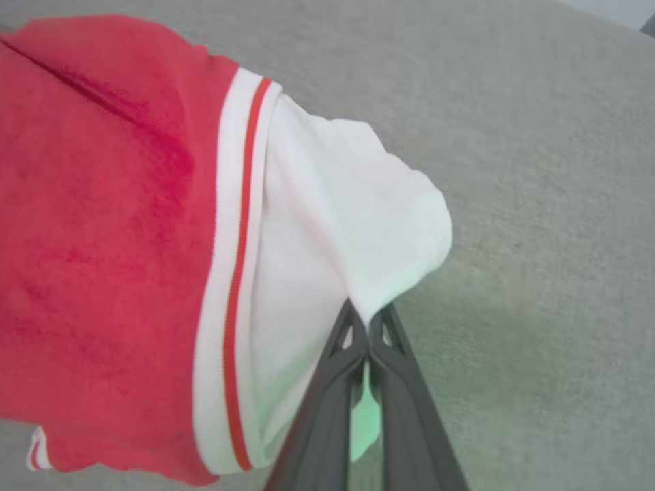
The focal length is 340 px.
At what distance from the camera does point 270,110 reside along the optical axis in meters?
0.138

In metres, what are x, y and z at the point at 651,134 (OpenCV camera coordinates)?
(0.207, -0.071, 0.190)

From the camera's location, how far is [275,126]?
13.5 cm

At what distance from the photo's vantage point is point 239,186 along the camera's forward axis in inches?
5.16

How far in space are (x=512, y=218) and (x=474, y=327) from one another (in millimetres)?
60

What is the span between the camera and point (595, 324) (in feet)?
0.497

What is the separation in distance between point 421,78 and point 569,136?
0.304 ft

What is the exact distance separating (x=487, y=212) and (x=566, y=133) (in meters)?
0.079

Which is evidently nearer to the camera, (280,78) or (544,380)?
(544,380)

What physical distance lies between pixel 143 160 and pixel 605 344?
228mm

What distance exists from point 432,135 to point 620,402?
0.527ft

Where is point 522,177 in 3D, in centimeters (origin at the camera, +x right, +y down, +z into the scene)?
(10.5, -3.7, 17.1)

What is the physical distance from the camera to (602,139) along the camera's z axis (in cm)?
18.3

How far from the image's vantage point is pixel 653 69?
211mm

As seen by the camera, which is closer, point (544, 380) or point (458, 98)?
point (544, 380)

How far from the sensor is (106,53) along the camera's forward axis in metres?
0.153

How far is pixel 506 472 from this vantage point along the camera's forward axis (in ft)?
0.464

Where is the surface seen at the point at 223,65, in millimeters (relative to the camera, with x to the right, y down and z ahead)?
(-47, -81, 155)

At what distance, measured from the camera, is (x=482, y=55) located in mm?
197

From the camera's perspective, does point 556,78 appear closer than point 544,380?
No

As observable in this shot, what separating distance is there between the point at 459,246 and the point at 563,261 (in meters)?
0.055
